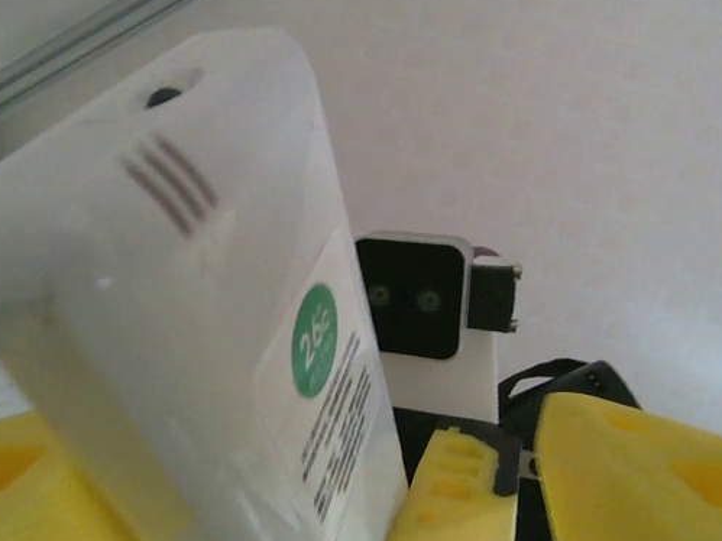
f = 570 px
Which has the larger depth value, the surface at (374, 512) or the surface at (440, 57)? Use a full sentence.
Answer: Between the surface at (440, 57) and the surface at (374, 512), the one that lies farther from the camera is the surface at (440, 57).
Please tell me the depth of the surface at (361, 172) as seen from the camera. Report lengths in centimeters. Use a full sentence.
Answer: The range from the camera to the surface at (361, 172) is 70 cm.
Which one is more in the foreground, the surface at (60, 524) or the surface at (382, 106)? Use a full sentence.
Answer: In this photo, of the surface at (60, 524) and the surface at (382, 106), the one closer to the camera is the surface at (60, 524).
